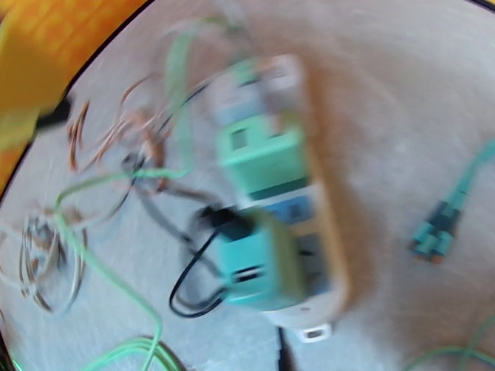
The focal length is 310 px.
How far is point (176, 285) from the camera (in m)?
0.222
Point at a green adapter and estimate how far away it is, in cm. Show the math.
Position in the image: (264, 160)
Edge pixels: (223, 166), (304, 145)
Span in the image = sqrt((304 - 223)**2 + (166 - 145)**2) = 84 px
Real span ~ 4.1 cm
Distance from the camera = focal length * real span / span in the image = 310 * 4.1 / 84 = 15.1 cm
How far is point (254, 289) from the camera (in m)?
0.121
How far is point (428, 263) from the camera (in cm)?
17.2
